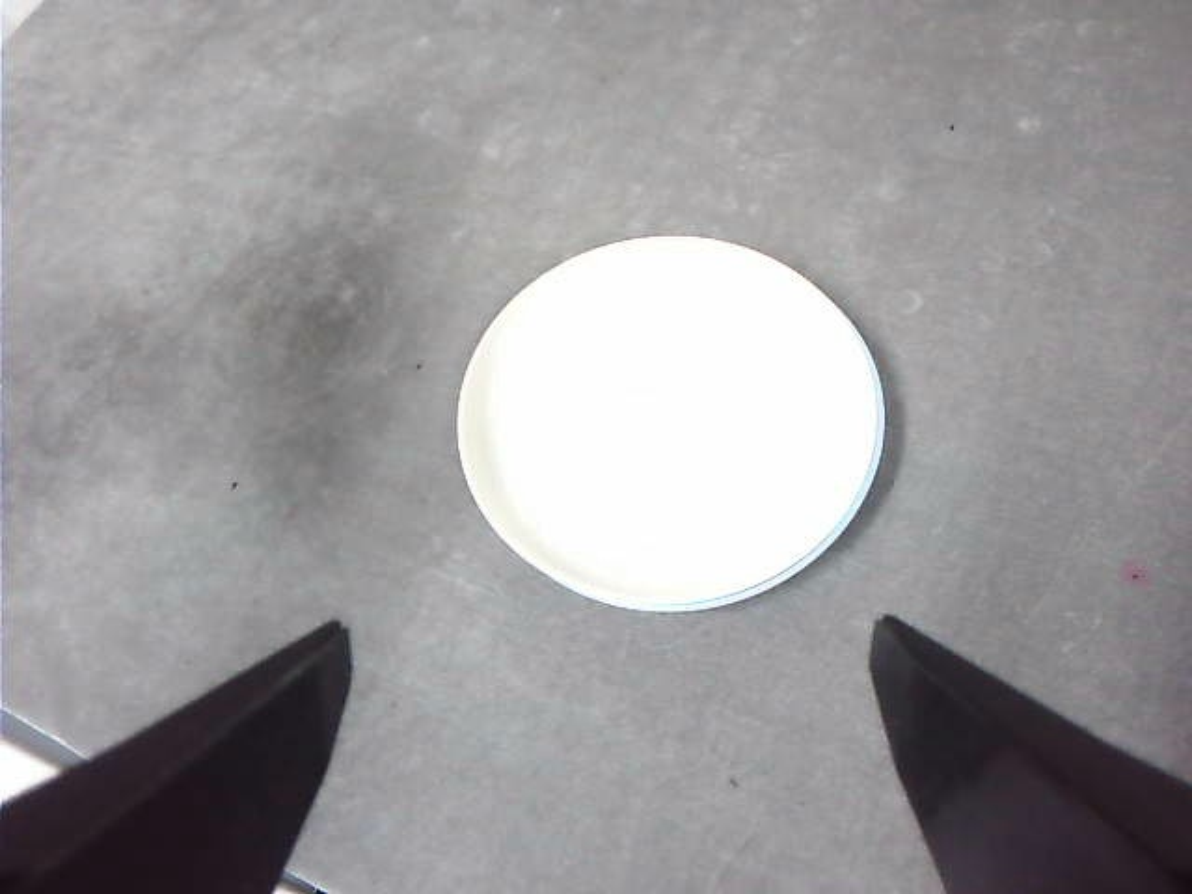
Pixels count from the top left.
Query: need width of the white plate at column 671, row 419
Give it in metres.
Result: About 0.201 m across.
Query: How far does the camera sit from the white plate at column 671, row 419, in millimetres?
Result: 437 mm from the camera.
